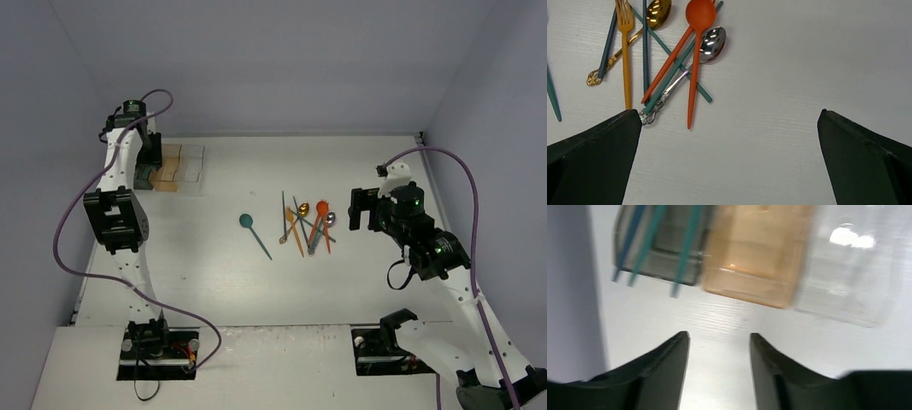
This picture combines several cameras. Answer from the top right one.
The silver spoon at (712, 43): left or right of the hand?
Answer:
Left.
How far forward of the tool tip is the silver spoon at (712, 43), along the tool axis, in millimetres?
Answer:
~203 millimetres.
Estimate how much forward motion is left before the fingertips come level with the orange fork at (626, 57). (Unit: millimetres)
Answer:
~202 millimetres.
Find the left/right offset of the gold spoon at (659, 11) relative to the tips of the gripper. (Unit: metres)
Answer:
0.093 metres left.
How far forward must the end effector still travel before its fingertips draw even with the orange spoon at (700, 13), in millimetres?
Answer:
~246 millimetres.
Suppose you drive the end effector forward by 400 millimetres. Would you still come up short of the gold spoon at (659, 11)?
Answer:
No.
